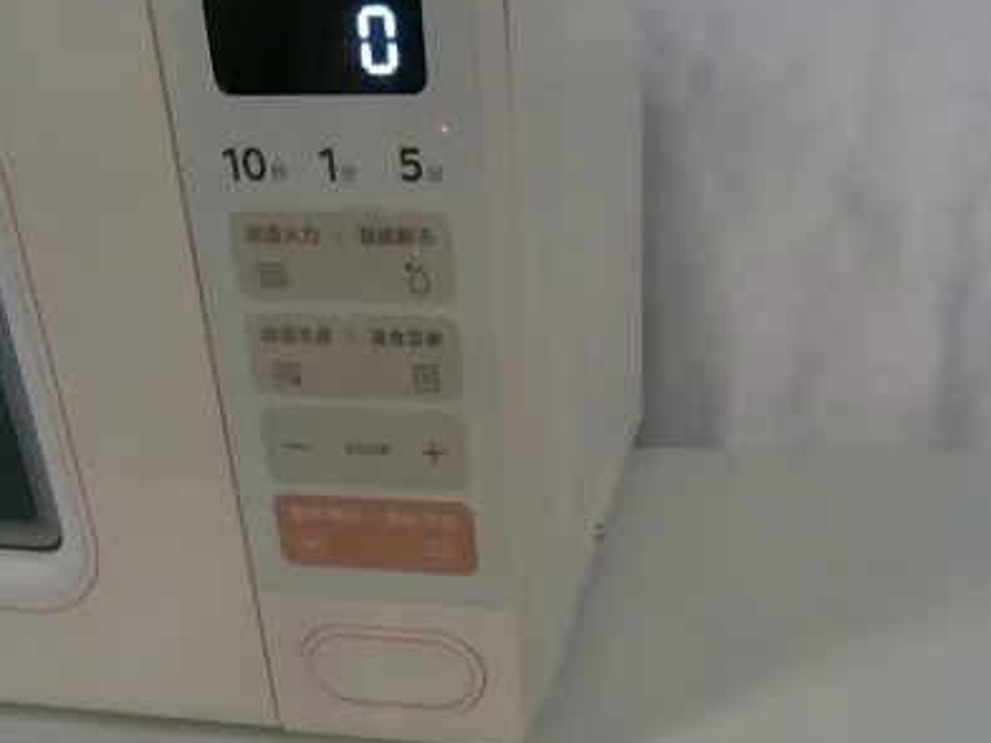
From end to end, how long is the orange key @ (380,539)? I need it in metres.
Best guess, 0.058 metres.

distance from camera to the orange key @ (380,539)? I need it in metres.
I'd say 0.291 metres.

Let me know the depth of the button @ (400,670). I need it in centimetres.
It's roughly 31.2 centimetres from the lens.

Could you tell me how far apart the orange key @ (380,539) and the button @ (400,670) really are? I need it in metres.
Looks like 0.048 metres.

